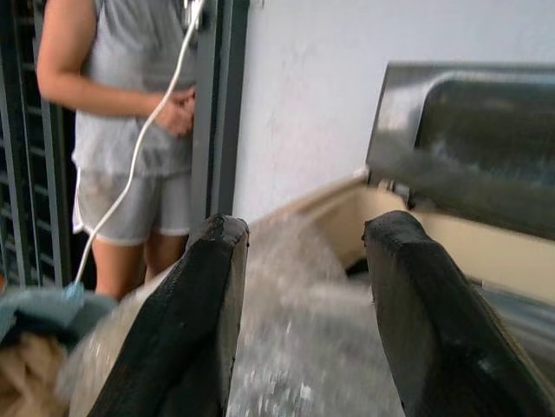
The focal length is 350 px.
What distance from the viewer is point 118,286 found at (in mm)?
953

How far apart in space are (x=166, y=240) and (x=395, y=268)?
967 millimetres

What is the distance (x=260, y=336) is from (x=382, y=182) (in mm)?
339

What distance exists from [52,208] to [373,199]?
3.897 feet

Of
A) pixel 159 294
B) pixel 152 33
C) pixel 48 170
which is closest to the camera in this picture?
pixel 159 294

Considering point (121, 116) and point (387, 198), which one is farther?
point (121, 116)

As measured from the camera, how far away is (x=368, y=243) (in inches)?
4.00

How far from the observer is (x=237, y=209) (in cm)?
81.3

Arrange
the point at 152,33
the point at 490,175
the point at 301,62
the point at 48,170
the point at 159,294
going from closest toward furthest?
the point at 159,294 → the point at 490,175 → the point at 301,62 → the point at 152,33 → the point at 48,170

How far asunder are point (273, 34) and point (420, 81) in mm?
361

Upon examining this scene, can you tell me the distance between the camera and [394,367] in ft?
0.266

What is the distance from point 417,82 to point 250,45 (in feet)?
1.323

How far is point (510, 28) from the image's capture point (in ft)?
1.610

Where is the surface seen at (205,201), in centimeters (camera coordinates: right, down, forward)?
(-15.6, 0.0, 76.7)

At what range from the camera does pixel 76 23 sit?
746mm

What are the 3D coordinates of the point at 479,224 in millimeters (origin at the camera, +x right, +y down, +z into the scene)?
(234, 27, 399)

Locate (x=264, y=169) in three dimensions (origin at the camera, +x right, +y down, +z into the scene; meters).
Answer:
(-0.026, -0.068, 0.760)

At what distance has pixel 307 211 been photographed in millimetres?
360

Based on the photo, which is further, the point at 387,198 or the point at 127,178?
the point at 127,178

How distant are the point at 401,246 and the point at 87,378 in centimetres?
21.5

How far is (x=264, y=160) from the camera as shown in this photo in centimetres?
75.5

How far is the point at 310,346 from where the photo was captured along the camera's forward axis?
159 mm

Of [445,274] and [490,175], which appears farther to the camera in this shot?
[490,175]
